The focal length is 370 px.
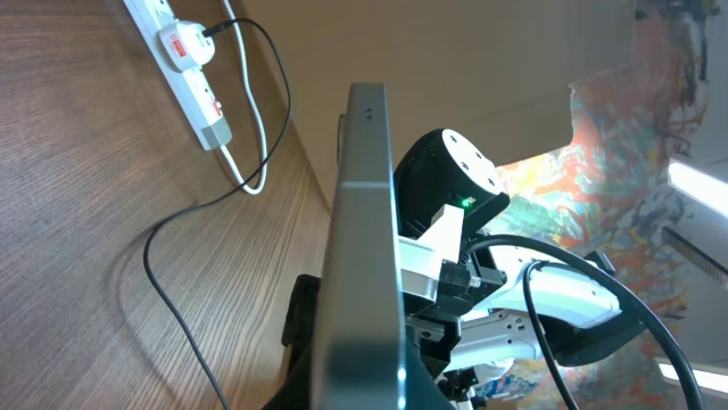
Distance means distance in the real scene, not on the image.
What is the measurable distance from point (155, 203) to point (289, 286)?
0.304 m

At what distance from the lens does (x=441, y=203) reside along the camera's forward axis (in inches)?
9.34

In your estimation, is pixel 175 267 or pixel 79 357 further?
pixel 175 267

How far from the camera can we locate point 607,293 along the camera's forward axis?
37.2 centimetres

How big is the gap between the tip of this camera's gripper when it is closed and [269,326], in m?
0.472

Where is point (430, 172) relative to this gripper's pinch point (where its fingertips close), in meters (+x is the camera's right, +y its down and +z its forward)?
(0.043, -0.055, 0.142)

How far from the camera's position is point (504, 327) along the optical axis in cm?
46.3

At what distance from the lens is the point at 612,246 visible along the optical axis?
294.3cm

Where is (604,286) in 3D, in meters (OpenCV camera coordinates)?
(0.239, 0.080, 0.364)

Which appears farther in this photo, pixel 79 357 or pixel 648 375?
pixel 648 375

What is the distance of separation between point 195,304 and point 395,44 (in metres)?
0.661

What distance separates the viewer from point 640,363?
328.6cm

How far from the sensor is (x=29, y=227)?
246mm

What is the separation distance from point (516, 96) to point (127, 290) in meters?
0.854

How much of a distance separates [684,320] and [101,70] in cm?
439.4

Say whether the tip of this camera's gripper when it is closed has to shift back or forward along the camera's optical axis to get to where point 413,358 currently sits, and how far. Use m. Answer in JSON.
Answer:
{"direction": "back", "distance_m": 0.022}

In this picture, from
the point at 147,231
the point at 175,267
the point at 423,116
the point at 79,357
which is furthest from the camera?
the point at 423,116

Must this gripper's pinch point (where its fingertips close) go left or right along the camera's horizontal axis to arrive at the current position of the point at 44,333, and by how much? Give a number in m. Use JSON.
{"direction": "left", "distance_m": 0.208}

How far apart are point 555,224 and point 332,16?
2677 mm

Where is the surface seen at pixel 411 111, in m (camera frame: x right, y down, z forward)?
(0.110, -0.225, 0.873)

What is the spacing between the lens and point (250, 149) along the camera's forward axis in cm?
61.9

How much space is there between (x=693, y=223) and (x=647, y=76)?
130.2cm

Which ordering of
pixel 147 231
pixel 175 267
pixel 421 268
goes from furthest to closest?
pixel 175 267, pixel 147 231, pixel 421 268

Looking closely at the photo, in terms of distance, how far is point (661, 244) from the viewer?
2.920m

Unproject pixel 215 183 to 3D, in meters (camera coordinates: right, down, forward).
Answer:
(-0.197, -0.030, 0.486)

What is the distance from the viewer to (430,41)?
79.7 centimetres
